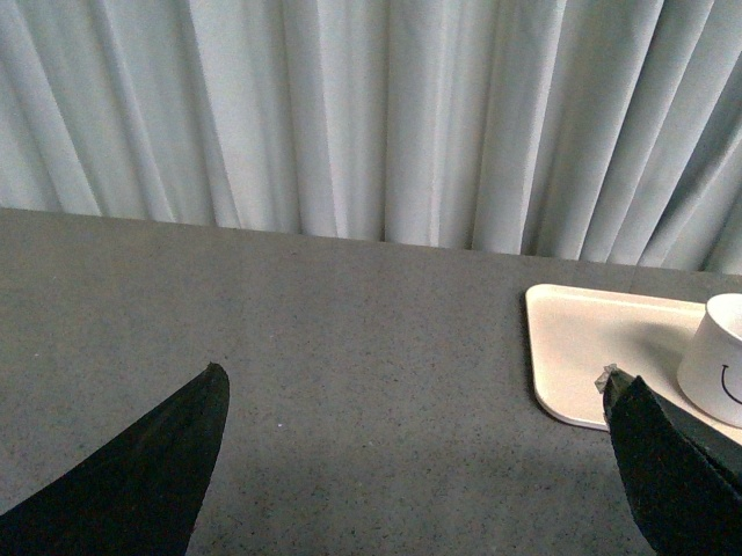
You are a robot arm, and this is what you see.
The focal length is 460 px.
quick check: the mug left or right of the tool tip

right

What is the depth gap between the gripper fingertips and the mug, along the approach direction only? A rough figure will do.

around 22 cm

